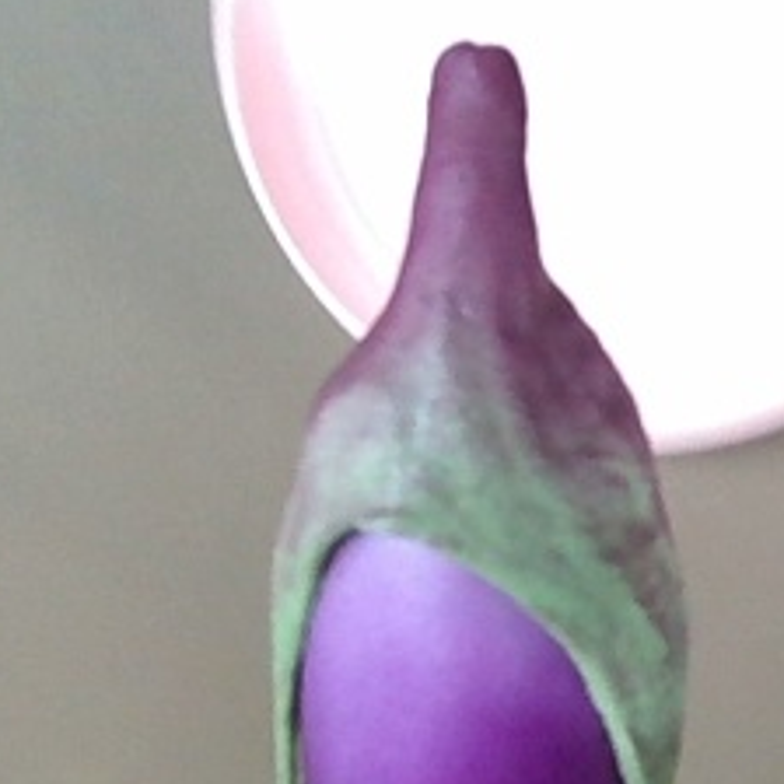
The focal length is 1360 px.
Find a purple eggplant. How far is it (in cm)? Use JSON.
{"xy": [481, 607], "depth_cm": 10.5}
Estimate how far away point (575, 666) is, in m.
0.108
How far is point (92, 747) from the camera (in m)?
0.406
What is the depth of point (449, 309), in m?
0.108
